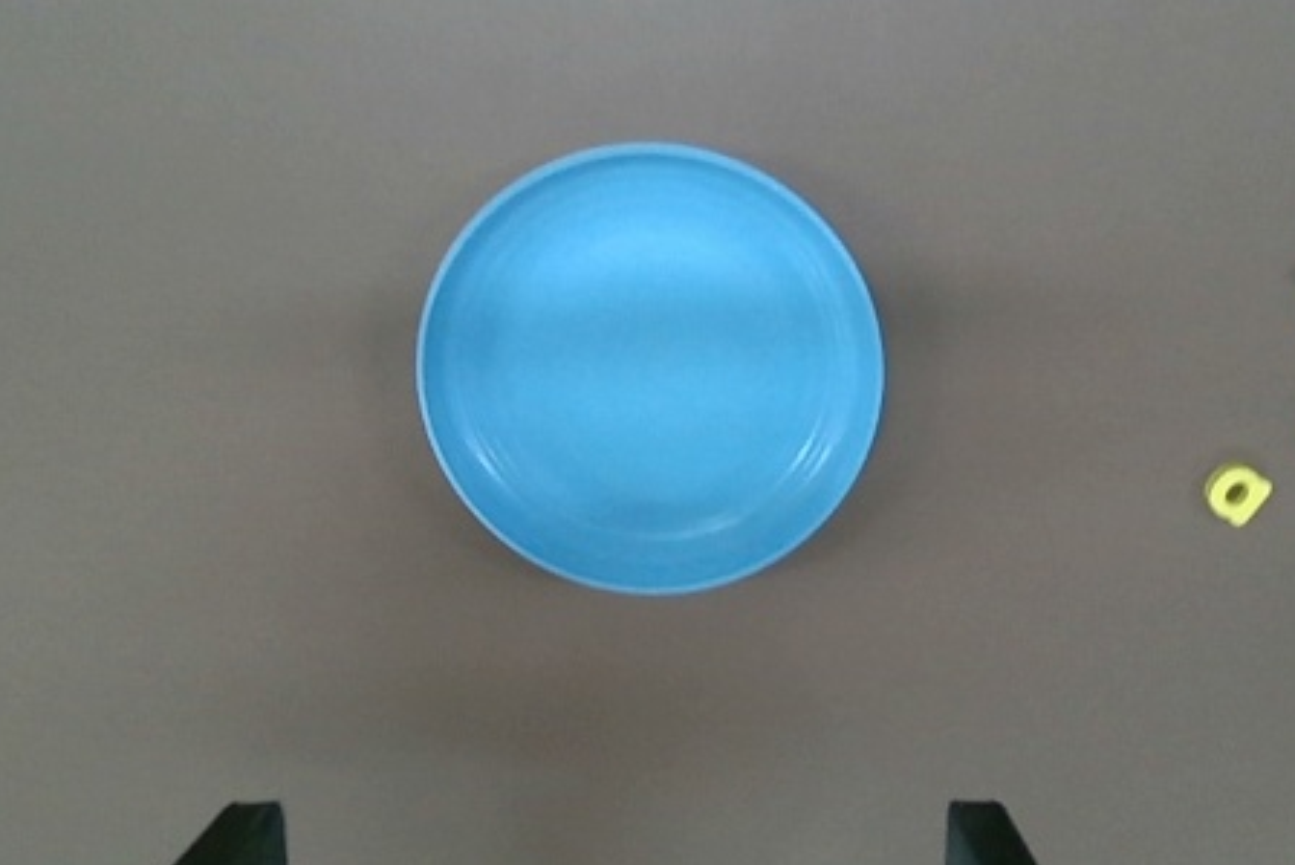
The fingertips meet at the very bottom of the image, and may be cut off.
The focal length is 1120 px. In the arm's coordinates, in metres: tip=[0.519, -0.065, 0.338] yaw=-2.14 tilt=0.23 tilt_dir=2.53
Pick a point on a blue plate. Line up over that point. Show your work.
Blue plate: pixel (654, 334)
Spot straight below the gripper: (673, 303)
Offset right in the picture ≈ -0.009 m
Offset up in the picture ≈ -0.014 m
Picture right, in the arm's axes = (cos(yaw), sin(yaw)) = (cos(-2.14), sin(-2.14)) = (-0.539, -0.842)
Picture up, in the arm's axes = (-sin(yaw), cos(yaw)) = (0.842, -0.539)
Move = offset right × picture right + offset up × picture up = -0.009 × (-0.539, -0.842) + (-0.014) × (0.842, -0.539) = (-0.007, 0.015) m
New position = tip + move = (0.519, -0.065) + (-0.007, 0.015) = (0.512, -0.050) m
Distance to move = √((-0.007)² + 0.015²) = 0.017 m
Lined up before the move (within 0.02 m)? 0.017 < 0.02, so yes
